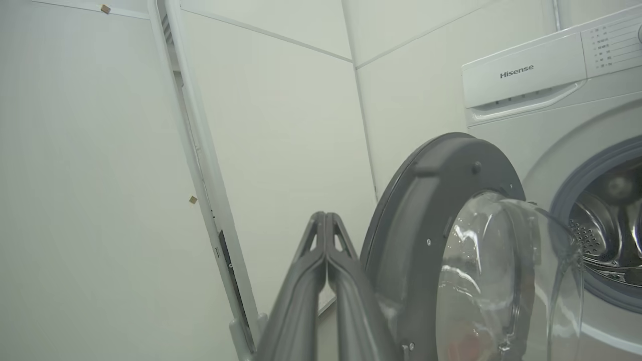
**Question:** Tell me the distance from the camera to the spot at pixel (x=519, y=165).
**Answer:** 47.4 cm

